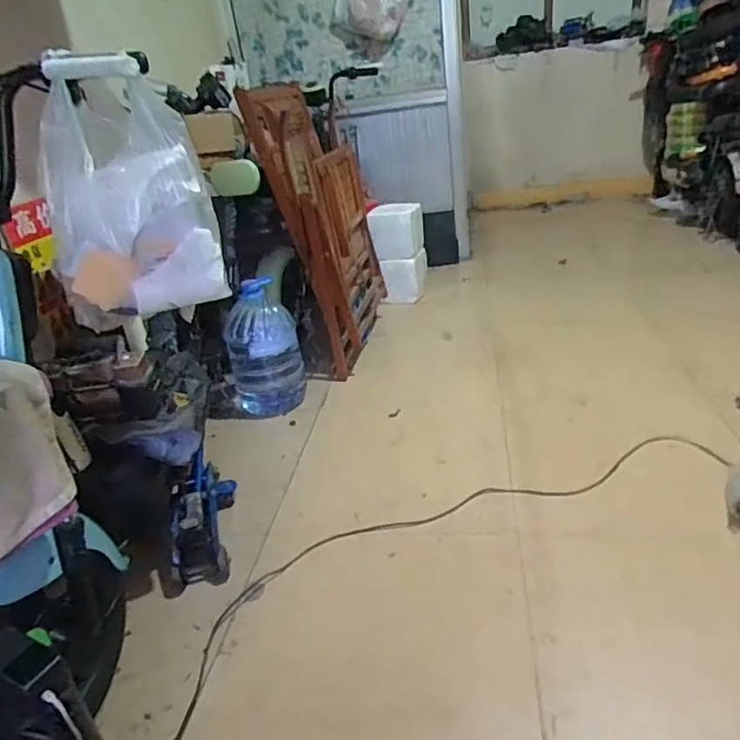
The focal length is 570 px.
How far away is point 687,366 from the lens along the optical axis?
1.862 meters

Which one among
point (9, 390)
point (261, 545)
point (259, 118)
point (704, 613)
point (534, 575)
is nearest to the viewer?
point (9, 390)

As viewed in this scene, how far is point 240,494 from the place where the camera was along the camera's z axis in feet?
4.976

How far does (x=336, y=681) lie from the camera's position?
100.9 centimetres

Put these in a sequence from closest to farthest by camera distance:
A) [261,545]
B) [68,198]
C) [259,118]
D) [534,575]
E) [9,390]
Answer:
[9,390] → [68,198] → [534,575] → [261,545] → [259,118]

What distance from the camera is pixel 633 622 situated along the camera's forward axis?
3.538 feet

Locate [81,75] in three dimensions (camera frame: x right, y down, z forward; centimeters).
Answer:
(-43.4, -44.3, 85.9)

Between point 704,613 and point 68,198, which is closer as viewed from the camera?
point 68,198

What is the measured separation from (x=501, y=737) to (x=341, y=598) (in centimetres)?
38.6

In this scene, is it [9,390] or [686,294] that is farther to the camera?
[686,294]

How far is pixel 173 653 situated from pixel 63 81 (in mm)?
1026

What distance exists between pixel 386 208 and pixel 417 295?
44.6 cm

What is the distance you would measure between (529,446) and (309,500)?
61.6 cm

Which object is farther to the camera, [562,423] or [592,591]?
[562,423]

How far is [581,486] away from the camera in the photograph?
1.397 m

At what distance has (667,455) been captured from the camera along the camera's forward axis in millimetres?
1447

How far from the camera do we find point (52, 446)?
864mm

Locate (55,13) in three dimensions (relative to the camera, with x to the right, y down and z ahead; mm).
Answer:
(-986, -1117, 1790)

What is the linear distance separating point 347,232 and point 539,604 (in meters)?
1.398

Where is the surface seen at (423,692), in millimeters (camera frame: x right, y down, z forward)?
(92, 557, 986)

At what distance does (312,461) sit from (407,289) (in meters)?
1.251

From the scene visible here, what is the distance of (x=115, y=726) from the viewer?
39.55 inches

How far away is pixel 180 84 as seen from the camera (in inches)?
92.82
